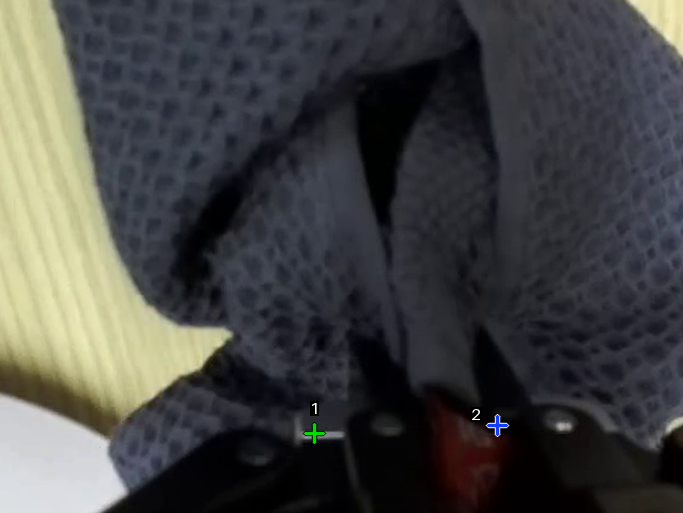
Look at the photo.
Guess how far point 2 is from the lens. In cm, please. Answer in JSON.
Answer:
{"estimate_cm": 13.3}
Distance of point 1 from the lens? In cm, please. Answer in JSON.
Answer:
{"estimate_cm": 13.0}
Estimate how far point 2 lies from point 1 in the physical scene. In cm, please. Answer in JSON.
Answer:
{"estimate_cm": 2.6}
